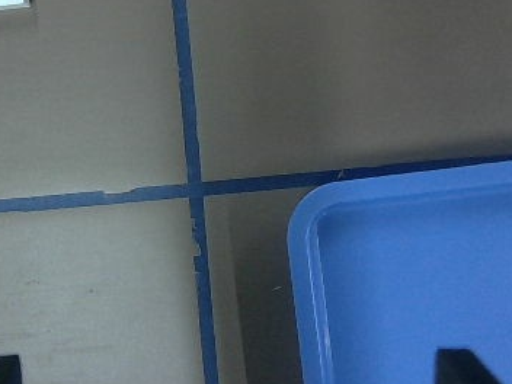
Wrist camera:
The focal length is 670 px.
[request] If each half of the frame held a separate inventory, which half's inventory, left or right, would contain the blue tray near (x=502, y=261)?
[reply] right
[request] Does hugging the left side of the frame give more or less clearance from the blue tray near (x=502, y=261) than hugging the right side?
[reply] more
